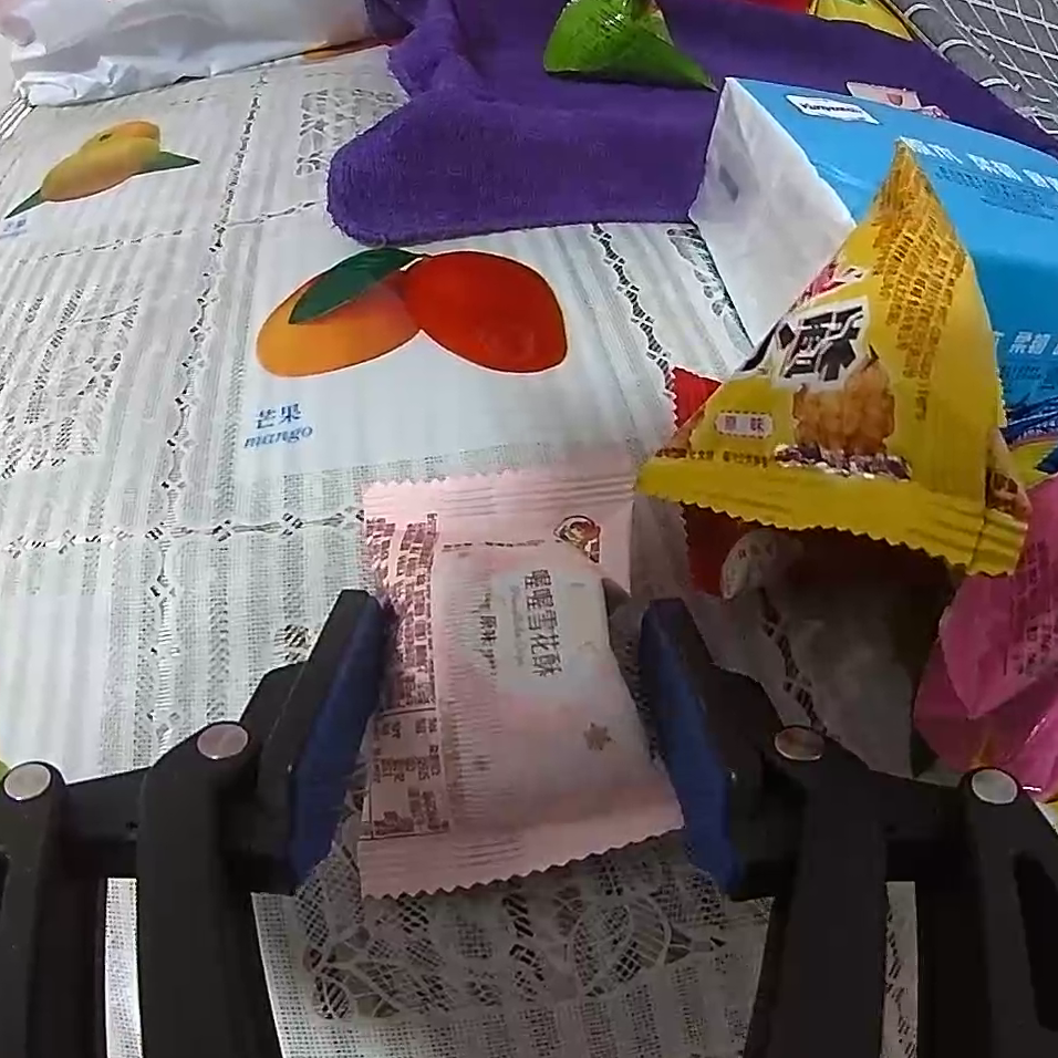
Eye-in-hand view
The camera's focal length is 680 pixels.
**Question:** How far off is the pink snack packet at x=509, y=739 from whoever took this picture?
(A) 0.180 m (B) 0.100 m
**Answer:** (B)

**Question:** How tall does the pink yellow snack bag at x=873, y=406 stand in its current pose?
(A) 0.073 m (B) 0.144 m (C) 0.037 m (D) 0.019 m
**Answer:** (A)

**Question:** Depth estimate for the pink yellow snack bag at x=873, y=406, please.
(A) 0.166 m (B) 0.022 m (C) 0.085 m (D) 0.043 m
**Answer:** (C)

